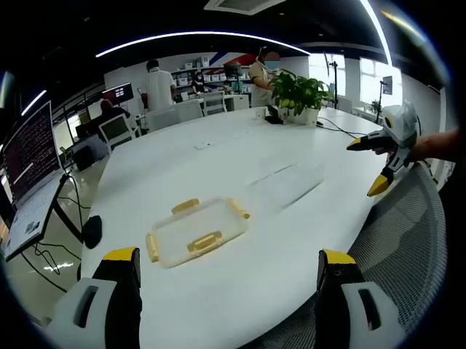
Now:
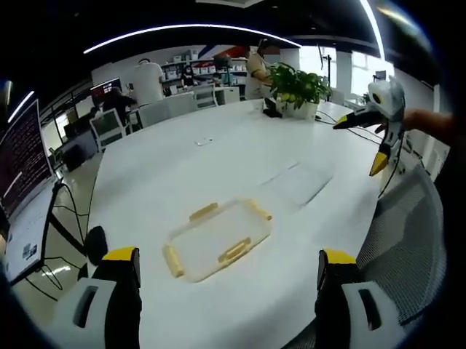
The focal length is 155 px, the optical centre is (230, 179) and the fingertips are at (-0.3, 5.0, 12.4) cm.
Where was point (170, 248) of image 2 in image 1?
[151, 236]
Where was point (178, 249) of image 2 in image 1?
[158, 238]
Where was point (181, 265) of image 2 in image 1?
[158, 251]
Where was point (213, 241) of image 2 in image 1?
[190, 233]
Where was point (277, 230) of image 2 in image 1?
[253, 227]
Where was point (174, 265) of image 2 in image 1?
[151, 251]
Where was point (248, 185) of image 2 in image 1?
[234, 185]
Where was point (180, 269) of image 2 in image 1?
[156, 255]
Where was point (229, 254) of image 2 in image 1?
[198, 244]
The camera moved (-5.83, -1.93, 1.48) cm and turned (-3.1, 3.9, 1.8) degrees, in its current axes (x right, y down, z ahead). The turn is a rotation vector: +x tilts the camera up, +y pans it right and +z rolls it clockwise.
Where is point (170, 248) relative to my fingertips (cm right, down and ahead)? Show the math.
Same point in image 1: (151, 236)
Lens distortion: too large to triangulate
Depth by eye ≈ 23.4 cm
Right of the camera ≈ -10.3 cm
Down from the camera ≈ 11.8 cm
From the fingertips = (right, down, depth) - fingertips = (-10.3, 11.8, 23.4) - (-0.3, 5.0, 12.4) = (-10.0, 6.8, 11.0) cm
If I closed now, would that point be between the fingertips? no
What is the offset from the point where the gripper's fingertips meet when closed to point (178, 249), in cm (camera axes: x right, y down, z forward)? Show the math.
Same point in image 1: (158, 238)
Lens distortion: too large to triangulate
Depth by eye ≈ 24.1 cm
Right of the camera ≈ -9.1 cm
Down from the camera ≈ 12.3 cm
From the fingertips = (right, down, depth) - fingertips = (-9.1, 12.3, 24.1) - (-0.3, 5.0, 12.4) = (-8.8, 7.3, 11.7) cm
If I closed now, would that point be between the fingertips? no
